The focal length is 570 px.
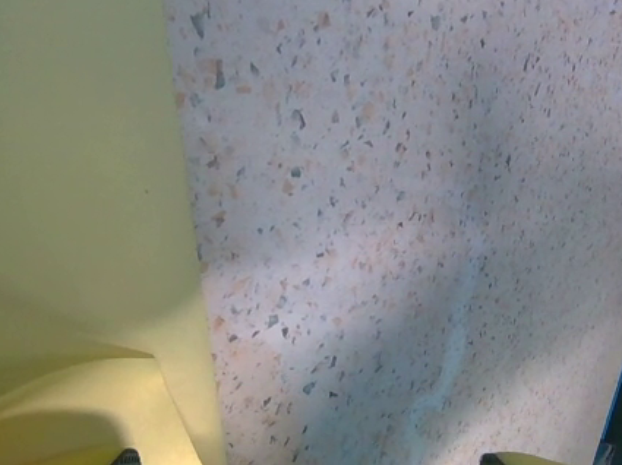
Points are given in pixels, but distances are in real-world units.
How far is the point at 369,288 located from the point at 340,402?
0.032 m

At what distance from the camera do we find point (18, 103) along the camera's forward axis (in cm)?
7.3

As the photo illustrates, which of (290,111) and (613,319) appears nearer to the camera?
(290,111)

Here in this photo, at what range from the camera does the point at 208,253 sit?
0.340 ft

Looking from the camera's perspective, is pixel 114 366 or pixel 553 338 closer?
pixel 114 366

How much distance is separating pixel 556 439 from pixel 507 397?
155 mm

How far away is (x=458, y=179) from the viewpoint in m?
0.174

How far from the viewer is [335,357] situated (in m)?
0.145

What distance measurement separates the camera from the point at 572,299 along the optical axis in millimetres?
320

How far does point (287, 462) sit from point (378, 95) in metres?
0.091

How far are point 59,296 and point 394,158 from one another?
0.290ft

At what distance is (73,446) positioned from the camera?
0.084m

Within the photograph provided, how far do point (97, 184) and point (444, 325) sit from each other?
0.138 m

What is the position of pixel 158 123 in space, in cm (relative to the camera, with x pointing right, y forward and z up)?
(-2.4, 9.0, 1.7)

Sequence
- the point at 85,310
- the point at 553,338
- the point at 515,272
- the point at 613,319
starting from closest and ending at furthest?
the point at 85,310
the point at 515,272
the point at 553,338
the point at 613,319

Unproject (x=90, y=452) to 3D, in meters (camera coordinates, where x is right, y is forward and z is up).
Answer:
(-0.034, 0.084, -0.033)

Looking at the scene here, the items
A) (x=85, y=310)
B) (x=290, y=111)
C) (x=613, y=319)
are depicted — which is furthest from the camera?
(x=613, y=319)

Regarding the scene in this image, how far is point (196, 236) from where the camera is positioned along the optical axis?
101 mm

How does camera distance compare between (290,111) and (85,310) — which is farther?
(290,111)

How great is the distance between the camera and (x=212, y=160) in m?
0.100

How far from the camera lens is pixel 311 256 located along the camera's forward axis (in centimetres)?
12.7

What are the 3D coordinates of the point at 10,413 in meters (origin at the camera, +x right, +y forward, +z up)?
(-0.041, 0.076, -0.025)

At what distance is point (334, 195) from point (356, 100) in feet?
0.069
